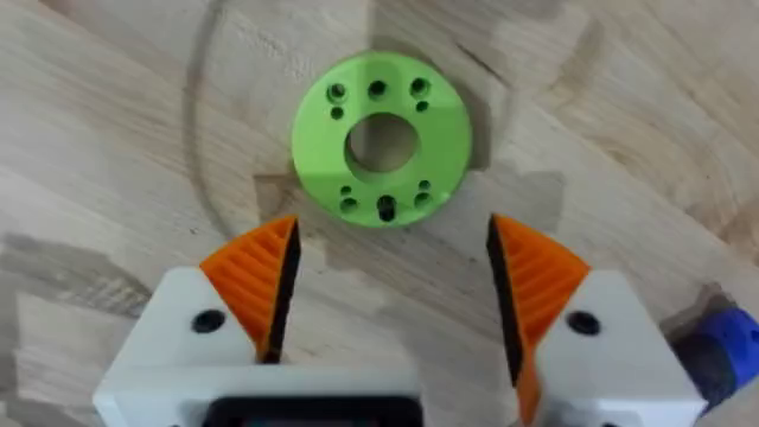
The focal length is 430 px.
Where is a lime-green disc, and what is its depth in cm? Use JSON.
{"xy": [381, 82], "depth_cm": 20.2}
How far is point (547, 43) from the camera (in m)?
0.210
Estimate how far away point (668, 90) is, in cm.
22.2
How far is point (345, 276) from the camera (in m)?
0.267
